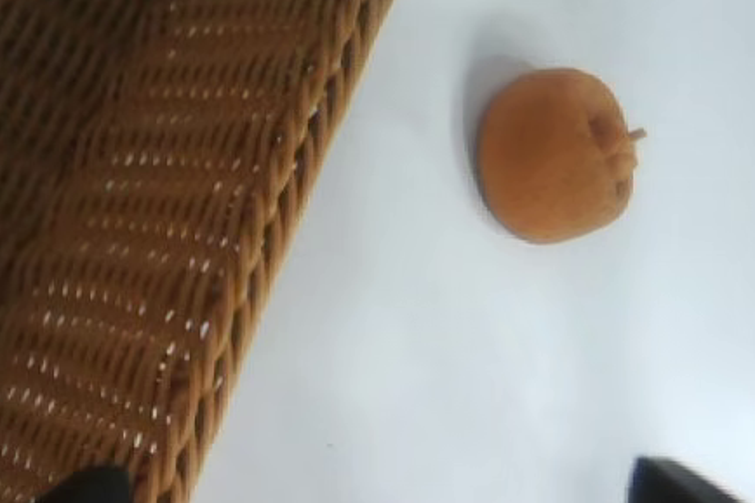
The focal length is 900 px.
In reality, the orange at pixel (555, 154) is 7.5 centimeters wide.
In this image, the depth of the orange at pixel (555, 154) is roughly 40.1 centimeters.
